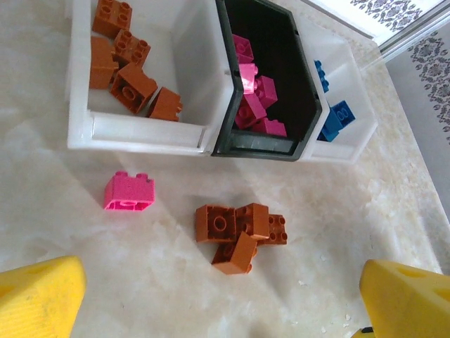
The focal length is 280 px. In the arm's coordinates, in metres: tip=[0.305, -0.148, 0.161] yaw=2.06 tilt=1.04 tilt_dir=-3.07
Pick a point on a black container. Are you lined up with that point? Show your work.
Black container: at (261, 21)
Spot straight below the gripper: (111, 289)
Gap right in the image ≈ 0.108 m
Gap up in the image ≈ 0.301 m
Image right, in the arm's axes = (cos(yaw), sin(yaw)) = (cos(2.06), sin(2.06)) = (-0.470, 0.883)
Image up, in the arm's axes = (-sin(yaw), cos(yaw)) = (-0.883, -0.470)
Move = gap right × image right + gap up × image up = 0.108 × (-0.470, 0.883) + 0.301 × (-0.883, -0.470) = (-0.317, -0.046) m
Goal = tip + move = (0.305, -0.148) + (-0.317, -0.046) = (-0.012, -0.194) m
Distance to move = √((-0.317)² + (-0.046)²) = 0.320 m
Lined up (within 0.02 m)? 0.320 ≥ 0.02, so no
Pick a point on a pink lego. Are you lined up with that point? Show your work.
Pink lego: at (127, 193)
Spot straight below the gripper: (111, 289)
Gap right in the image ≈ -0.008 m, after correcting for the viewing angle (in raw pixels, the point is right of the landing spot)
Gap up in the image ≈ 0.064 m
Image right, in the arm's axes = (cos(yaw), sin(yaw)) = (cos(2.06), sin(2.06)) = (-0.470, 0.883)
Image up, in the arm's axes = (-sin(yaw), cos(yaw)) = (-0.883, -0.470)
Move = gap right × image right + gap up × image up = -0.008 × (-0.470, 0.883) + 0.064 × (-0.883, -0.470) = (-0.053, -0.037) m
Goal = tip + move = (0.305, -0.148) + (-0.053, -0.037) = (0.252, -0.185) m
Distance to move = √((-0.053)² + (-0.037)²) = 0.065 m
Lined up (within 0.02 m)? 0.065 ≥ 0.02, so no
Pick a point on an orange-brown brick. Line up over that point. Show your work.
Orange-brown brick: at (113, 14)
Spot straight below the gripper: (111, 289)
Gap right in the image ≈ -0.048 m
Gap up in the image ≈ 0.241 m
Image right, in the arm's axes = (cos(yaw), sin(yaw)) = (cos(2.06), sin(2.06)) = (-0.470, 0.883)
Image up, in the arm's axes = (-sin(yaw), cos(yaw)) = (-0.883, -0.470)
Move = gap right × image right + gap up × image up = -0.048 × (-0.470, 0.883) + 0.241 × (-0.883, -0.470) = (-0.190, -0.156) m
Goal = tip + move = (0.305, -0.148) + (-0.190, -0.156) = (0.115, -0.304) m
Distance to move = √((-0.190)² + (-0.156)²) = 0.246 m
Lined up already (within 0.02 m)? 0.246 ≥ 0.02, so no
